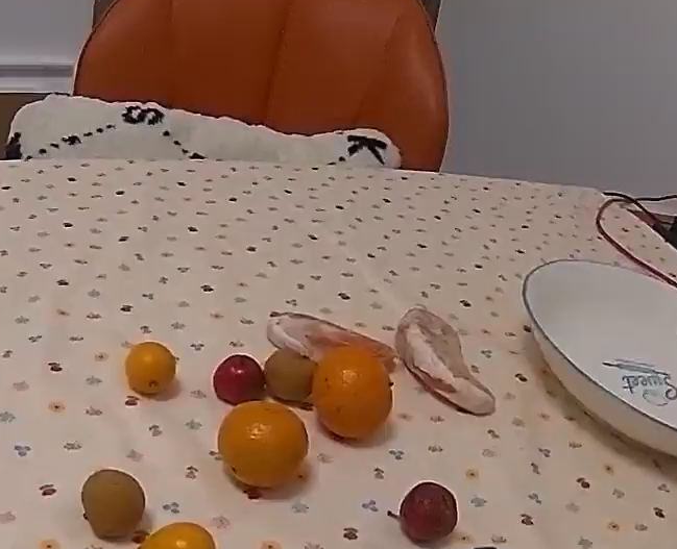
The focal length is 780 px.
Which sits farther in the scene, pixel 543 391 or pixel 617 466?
pixel 543 391

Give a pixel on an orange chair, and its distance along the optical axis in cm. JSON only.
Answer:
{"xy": [265, 60], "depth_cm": 102.2}

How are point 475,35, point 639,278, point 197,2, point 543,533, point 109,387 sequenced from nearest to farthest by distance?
point 543,533, point 109,387, point 639,278, point 197,2, point 475,35

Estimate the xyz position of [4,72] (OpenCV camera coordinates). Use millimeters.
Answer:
(-762, -496, 1669)

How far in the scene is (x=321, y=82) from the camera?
101.3 centimetres

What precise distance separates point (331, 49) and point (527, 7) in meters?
0.88

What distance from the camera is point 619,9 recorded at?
142.2 cm

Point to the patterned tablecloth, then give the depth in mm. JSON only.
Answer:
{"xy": [30, 258], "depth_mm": 468}

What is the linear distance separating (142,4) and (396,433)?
770mm

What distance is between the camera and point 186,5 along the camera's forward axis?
979mm

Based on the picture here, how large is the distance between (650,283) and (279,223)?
28.6 cm

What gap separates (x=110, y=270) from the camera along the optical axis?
1.552 ft

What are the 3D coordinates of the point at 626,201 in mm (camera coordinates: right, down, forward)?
(340, -91, 871)

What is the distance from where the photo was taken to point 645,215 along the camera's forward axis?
84.7 centimetres

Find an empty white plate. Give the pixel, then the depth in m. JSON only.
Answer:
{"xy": [661, 357], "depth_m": 0.519}

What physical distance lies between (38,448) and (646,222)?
0.70 metres

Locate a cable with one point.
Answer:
(659,282)

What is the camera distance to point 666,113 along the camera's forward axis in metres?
1.33

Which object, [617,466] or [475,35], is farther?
[475,35]

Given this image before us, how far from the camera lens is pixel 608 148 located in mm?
1481

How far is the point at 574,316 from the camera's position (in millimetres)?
523
